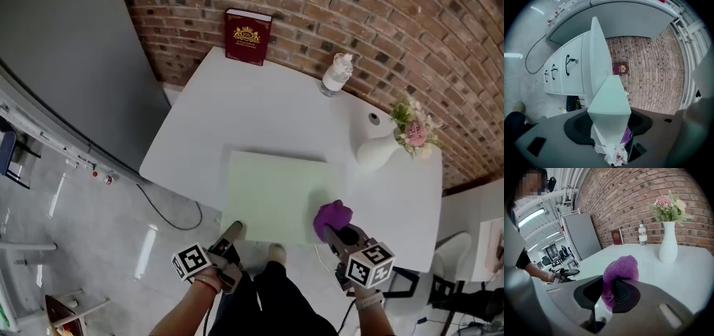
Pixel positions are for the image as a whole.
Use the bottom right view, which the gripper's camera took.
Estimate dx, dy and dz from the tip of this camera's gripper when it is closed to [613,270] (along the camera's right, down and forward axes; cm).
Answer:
(1.7, -1.6, -2.2)

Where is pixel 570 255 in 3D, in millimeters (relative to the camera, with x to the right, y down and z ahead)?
(-3396, 472, 3897)

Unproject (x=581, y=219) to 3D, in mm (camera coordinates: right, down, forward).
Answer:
(-499, -600, 807)

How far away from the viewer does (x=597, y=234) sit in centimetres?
112.3

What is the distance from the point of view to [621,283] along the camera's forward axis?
0.223ft

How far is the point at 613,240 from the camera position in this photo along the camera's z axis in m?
0.766

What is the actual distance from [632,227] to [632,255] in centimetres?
36.0

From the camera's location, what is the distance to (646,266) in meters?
0.214

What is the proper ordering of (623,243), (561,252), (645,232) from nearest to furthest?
1. (645,232)
2. (623,243)
3. (561,252)

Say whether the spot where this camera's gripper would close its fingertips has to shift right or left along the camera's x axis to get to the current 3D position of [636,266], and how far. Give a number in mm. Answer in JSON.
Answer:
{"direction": "right", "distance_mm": 66}

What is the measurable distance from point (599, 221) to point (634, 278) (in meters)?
1.018

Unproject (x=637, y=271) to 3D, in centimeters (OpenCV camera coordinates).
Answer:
(6.0, 4.3, 8.7)

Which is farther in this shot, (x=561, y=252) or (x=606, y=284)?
(x=561, y=252)

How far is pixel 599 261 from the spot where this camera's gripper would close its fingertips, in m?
0.345

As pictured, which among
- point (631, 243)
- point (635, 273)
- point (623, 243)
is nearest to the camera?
point (635, 273)

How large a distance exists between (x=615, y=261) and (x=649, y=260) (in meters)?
0.280

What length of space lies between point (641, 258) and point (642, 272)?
12.5cm

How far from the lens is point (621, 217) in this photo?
0.547m

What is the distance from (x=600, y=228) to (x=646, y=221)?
78.4cm

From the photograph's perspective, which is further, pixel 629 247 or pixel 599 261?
pixel 629 247

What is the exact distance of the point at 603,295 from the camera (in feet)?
0.310

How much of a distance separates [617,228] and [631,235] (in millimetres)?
226

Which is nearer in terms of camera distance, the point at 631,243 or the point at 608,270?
the point at 608,270

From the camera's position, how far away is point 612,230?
0.692 metres

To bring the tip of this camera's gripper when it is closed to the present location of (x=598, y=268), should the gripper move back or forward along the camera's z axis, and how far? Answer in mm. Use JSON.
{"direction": "forward", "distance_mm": 244}

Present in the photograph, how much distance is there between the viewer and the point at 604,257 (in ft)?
1.566

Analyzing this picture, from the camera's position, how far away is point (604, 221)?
788 mm
